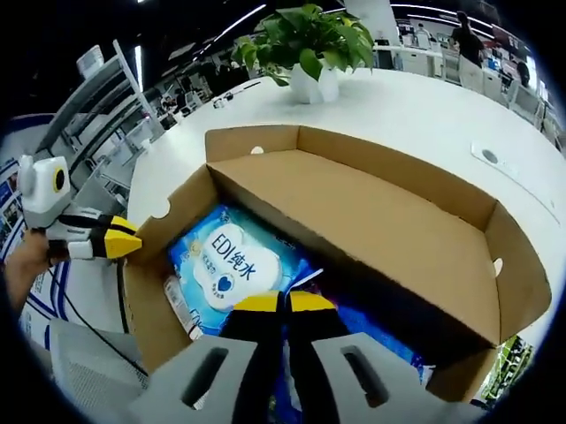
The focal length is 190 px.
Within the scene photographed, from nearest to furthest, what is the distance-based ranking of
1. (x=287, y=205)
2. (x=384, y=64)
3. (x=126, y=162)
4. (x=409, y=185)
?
(x=287, y=205) < (x=409, y=185) < (x=126, y=162) < (x=384, y=64)

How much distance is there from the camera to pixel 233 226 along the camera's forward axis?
7.73 inches

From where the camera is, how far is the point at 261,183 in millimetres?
152

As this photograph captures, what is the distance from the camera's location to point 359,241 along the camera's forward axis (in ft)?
0.301

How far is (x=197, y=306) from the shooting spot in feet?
0.474

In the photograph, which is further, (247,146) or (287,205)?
(247,146)

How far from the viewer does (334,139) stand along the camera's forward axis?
0.232 metres

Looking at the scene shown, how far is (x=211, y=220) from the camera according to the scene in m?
0.213

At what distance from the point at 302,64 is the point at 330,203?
0.338 meters

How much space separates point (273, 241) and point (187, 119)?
1.245 metres

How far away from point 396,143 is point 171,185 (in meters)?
0.512

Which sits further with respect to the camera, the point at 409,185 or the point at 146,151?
the point at 146,151

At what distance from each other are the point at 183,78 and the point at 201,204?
264.05 inches

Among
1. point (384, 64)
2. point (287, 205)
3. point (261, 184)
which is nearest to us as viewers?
point (287, 205)

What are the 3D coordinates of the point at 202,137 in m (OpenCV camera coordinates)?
(-0.288, -0.254, 0.585)

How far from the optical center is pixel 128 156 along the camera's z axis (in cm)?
146.3

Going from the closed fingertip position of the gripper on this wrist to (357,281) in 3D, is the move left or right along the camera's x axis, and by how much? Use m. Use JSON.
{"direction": "right", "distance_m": 0.030}

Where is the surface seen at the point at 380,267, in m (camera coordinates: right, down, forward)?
(0.045, 0.027, 0.075)

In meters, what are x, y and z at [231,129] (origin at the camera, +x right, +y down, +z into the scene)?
(-0.064, -0.097, 0.207)

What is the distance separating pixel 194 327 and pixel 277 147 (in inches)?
9.86

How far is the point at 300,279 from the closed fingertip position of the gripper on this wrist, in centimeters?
0.4

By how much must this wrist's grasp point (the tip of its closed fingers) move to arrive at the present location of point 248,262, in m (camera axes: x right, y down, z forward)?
(-0.042, -0.008, 0.029)

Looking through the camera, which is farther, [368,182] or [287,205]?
[368,182]

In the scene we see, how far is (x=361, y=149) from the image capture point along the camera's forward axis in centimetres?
20.8

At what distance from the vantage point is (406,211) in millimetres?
129

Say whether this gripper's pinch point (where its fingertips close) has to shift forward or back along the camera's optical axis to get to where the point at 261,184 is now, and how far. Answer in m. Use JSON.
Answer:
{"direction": "forward", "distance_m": 0.023}

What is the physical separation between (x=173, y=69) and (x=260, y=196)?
7.006 metres
